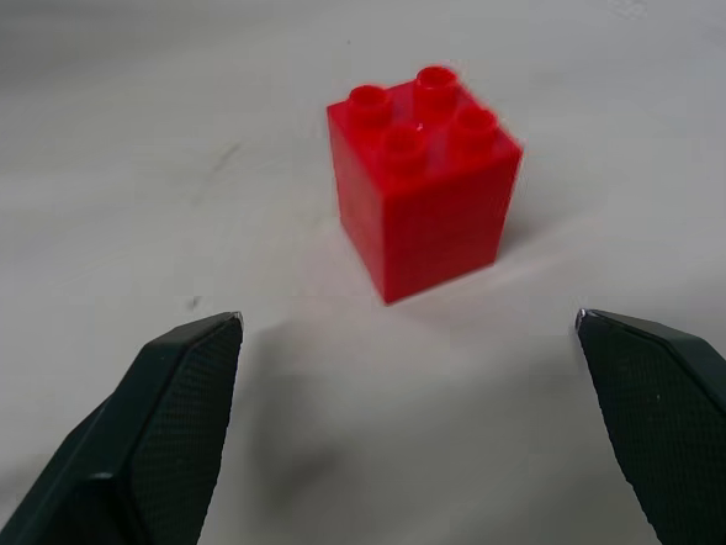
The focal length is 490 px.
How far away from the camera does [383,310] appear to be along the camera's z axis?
0.119 meters

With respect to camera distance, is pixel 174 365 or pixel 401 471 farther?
pixel 401 471

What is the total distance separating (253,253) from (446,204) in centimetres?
5.5

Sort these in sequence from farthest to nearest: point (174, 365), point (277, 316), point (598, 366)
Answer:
point (277, 316), point (598, 366), point (174, 365)

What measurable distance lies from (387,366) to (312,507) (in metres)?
0.033

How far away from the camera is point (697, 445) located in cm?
6.5

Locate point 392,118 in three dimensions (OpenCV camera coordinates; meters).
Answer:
(0.007, -0.033, 0.106)

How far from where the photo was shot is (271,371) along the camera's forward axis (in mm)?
109

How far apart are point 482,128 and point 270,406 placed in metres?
0.072

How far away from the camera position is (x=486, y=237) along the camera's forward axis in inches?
4.45

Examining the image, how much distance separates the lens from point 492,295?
119mm

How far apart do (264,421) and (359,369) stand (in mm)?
23

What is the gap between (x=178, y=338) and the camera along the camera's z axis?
7.8 cm

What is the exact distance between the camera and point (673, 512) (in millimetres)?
70

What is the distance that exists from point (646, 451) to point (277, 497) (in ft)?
0.207

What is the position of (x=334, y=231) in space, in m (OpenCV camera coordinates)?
(-0.007, -0.011, 0.133)

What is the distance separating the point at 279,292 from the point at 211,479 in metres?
0.052

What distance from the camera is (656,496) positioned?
0.074 meters

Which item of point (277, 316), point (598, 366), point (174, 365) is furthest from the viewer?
point (277, 316)

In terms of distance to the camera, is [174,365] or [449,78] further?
[449,78]

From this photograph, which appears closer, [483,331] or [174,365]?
[174,365]

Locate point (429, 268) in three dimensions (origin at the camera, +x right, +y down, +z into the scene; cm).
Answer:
(1.6, -0.1, 11.4)

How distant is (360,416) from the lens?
0.101 m
